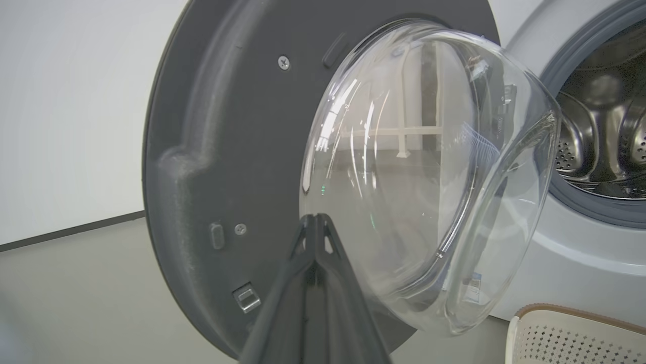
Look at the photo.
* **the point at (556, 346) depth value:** 0.424 m
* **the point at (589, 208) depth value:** 0.373 m
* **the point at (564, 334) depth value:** 0.417 m
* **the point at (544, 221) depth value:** 0.412 m
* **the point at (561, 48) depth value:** 0.311 m
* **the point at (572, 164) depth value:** 0.372 m
